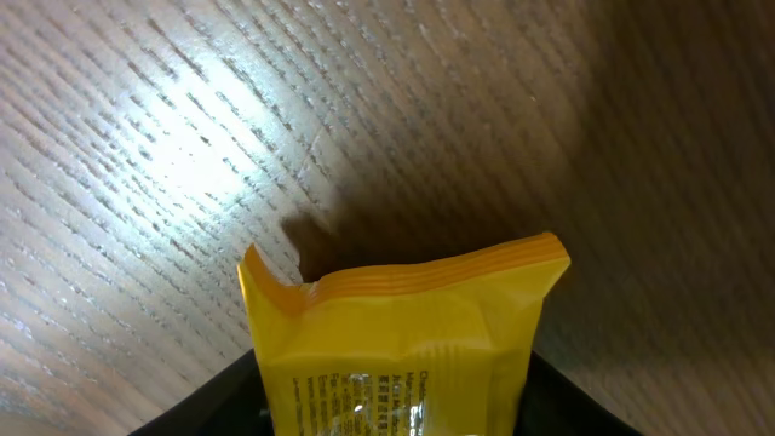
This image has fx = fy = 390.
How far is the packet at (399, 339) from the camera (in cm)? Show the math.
True size ≈ 4.9 cm
Edge pixels: (254, 345), (535, 334)
Size in pixels = sqrt((535 - 254)^2 + (345 - 334)^2) = 281 px
Depth = focal length * true size / size in pixels = 390 * 4.9 / 281 = 6.8 cm
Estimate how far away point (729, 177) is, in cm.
7.6
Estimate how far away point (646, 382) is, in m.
0.10
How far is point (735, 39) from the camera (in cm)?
6.6
